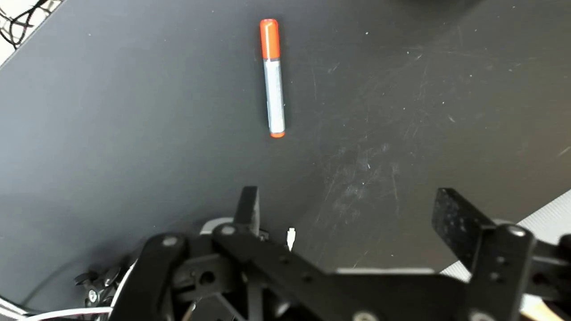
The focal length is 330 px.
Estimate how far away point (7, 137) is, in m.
0.342
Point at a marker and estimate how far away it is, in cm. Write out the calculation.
Position in the image: (274, 95)
Edges: (268, 19), (277, 137)
Span in pixels = sqrt((277 - 268)**2 + (137 - 19)**2) = 118 px
Actual span ~ 13.0 cm
Distance = focal length * actual span / span in pixels = 330 * 13.0 / 118 = 36.4 cm
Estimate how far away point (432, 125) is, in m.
0.452
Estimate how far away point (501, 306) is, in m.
0.073
